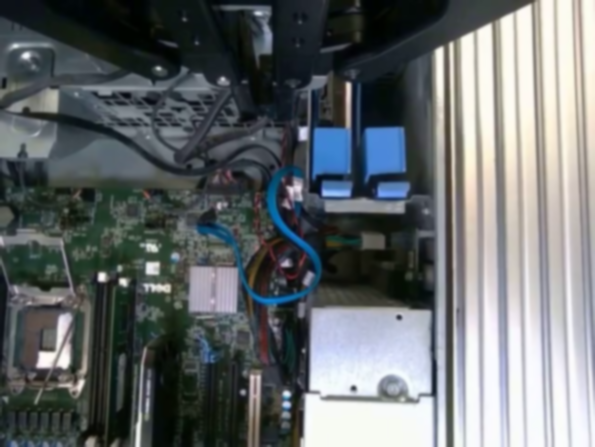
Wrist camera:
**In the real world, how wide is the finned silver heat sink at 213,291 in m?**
0.044

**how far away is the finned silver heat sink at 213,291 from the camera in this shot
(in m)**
0.328

